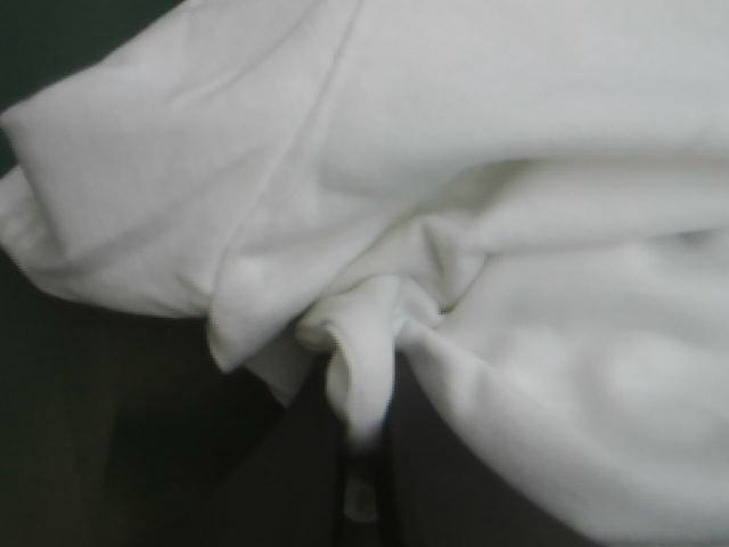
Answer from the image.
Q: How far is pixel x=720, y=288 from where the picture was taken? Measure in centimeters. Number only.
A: 11.2
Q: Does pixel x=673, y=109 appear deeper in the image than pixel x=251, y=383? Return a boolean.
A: False
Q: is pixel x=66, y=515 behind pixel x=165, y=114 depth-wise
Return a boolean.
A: True
